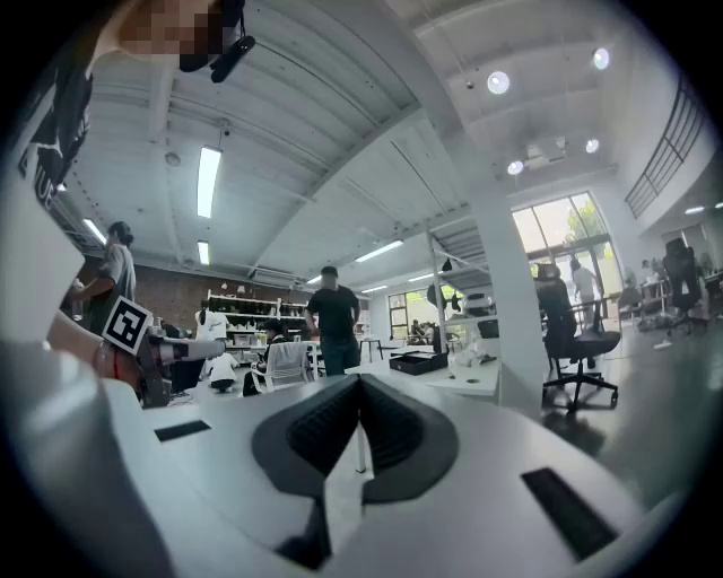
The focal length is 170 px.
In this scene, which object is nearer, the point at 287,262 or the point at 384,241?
the point at 384,241

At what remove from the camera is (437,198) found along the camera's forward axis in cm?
246.4

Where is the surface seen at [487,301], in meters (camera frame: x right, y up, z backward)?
(1.137, -0.113, -1.373)

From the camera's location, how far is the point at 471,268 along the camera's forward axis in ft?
4.091

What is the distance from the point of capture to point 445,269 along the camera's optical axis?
2088mm

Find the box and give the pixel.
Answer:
(418, 362)

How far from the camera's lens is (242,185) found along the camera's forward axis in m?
1.884

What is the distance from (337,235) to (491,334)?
3.622 metres

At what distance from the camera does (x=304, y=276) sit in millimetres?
5434

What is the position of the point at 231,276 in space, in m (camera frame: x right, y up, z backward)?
(-3.998, 0.414, -4.313)

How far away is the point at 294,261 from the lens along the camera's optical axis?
451.6 cm

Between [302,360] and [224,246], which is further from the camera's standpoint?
[224,246]

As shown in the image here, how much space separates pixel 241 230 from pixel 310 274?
2.786 metres

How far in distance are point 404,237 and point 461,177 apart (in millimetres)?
2280

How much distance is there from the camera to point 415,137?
1486mm

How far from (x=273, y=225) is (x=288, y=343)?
236.2 cm

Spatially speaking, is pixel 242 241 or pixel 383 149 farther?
pixel 242 241

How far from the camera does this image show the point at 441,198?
2.456m
